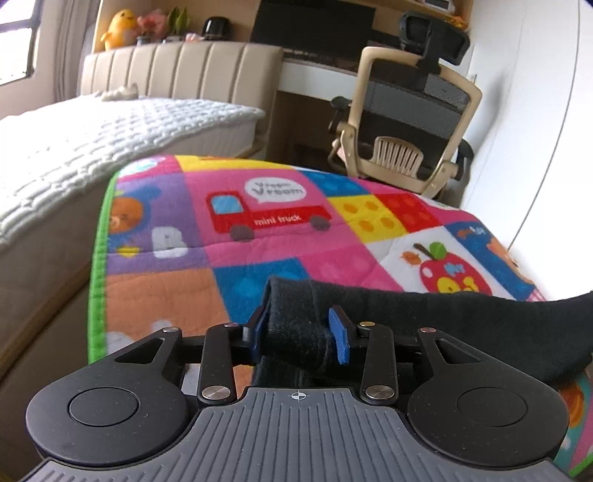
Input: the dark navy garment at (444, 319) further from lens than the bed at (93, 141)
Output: No
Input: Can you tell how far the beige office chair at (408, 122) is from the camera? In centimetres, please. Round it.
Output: From the viewpoint of this photo, the beige office chair at (408, 122) is 94 cm away.
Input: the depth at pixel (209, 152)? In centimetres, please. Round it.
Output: Looking through the camera, pixel (209, 152) is about 85 cm away.
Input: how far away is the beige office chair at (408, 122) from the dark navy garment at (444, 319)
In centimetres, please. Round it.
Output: Measured in 3D, the distance from the dark navy garment at (444, 319) to the beige office chair at (408, 122) is 98 cm.
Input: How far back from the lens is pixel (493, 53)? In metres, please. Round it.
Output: From the viewpoint of this photo, pixel (493, 53) is 0.76 m away.
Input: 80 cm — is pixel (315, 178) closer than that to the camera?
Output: Yes
